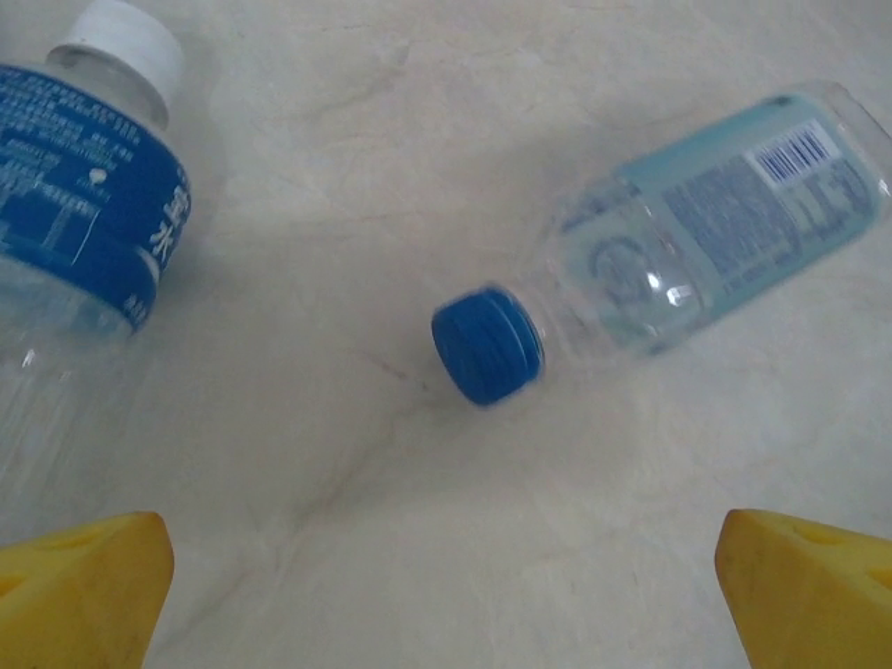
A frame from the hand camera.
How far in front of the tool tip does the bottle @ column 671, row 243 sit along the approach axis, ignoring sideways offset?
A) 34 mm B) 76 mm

B

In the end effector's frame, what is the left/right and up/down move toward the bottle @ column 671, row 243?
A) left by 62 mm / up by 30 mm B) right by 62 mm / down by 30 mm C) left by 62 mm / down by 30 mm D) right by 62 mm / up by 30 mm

D

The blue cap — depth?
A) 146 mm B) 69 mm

A

